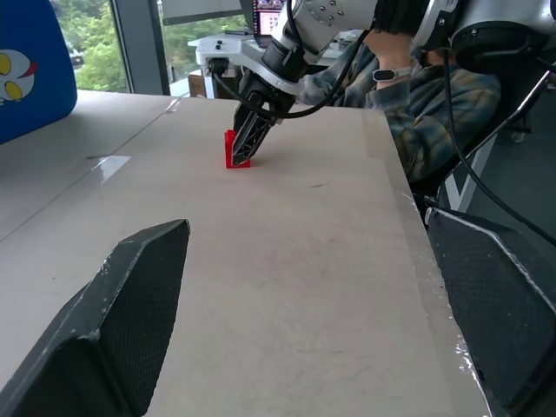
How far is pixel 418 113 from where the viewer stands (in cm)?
86.4

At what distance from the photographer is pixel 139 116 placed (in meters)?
0.544

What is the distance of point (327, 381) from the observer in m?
0.197

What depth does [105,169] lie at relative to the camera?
0.401 metres

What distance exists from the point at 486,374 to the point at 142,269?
77mm

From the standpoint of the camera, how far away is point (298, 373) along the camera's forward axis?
7.93 inches

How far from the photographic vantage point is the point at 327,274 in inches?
10.56

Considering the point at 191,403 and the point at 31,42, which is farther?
the point at 31,42

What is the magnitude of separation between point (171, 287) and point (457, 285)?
0.071 m

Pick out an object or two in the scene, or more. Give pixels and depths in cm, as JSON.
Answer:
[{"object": "red brick", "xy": [229, 160], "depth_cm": 40.0}]

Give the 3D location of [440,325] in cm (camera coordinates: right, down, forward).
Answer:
(11.0, 7.8, 22.9)

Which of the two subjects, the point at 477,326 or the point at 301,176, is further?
the point at 301,176

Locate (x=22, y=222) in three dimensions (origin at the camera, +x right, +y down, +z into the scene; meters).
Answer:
(-0.240, 0.013, 0.317)

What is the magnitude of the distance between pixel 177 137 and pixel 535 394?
47.8 cm

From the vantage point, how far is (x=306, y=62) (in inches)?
13.51

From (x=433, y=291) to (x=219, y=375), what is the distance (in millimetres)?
164

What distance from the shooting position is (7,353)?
0.692ft
